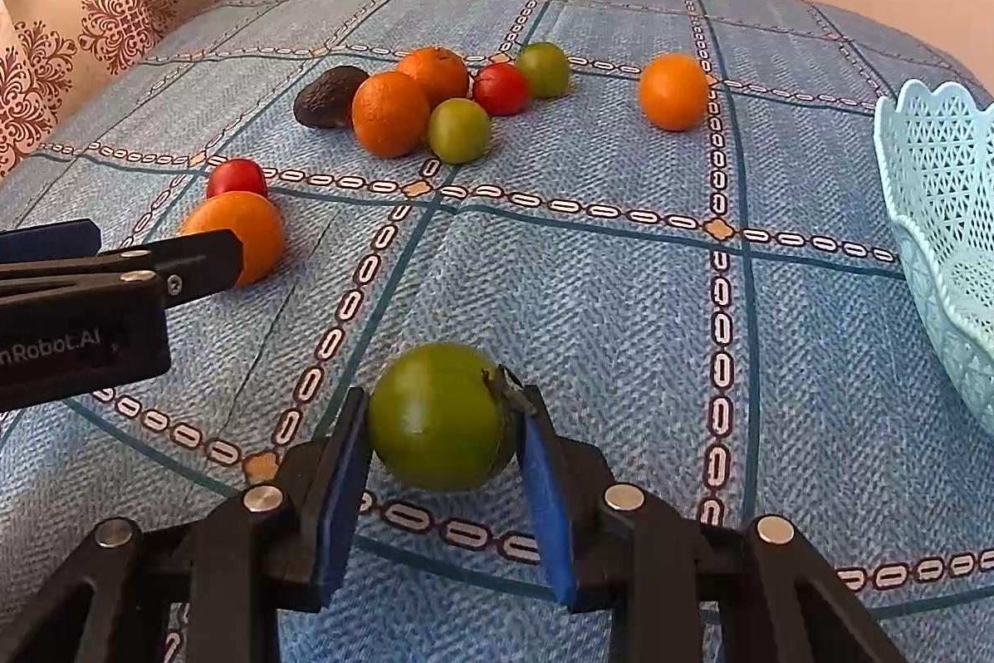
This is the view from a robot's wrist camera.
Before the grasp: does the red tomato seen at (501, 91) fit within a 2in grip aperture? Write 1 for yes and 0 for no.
1
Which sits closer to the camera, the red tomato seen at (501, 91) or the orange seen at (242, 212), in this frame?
The orange
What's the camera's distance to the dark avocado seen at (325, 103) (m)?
Roughly 0.229m
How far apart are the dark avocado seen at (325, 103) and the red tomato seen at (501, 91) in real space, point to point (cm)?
Roughly 8.5cm
